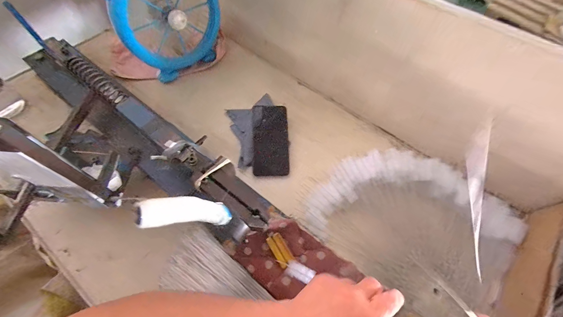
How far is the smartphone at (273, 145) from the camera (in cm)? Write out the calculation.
Edge pixels: (270, 105), (270, 176)
True size parallel to the image plane ≈ 15.0 cm
Size in pixels = 176 - 105 = 71 px
Focal length ≈ 250 px
Distance = focal length * true size / size in pixels = 250 * 15.0 / 71 = 52.8 cm
